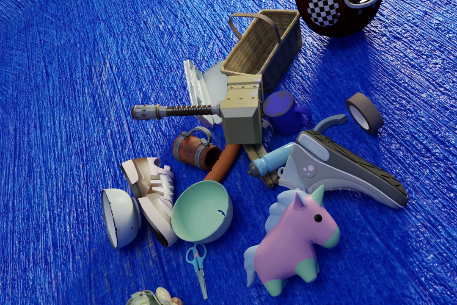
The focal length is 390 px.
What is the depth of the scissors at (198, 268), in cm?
86.7
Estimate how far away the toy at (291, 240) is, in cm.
74.5
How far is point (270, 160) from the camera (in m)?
0.854
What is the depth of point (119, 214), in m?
0.947
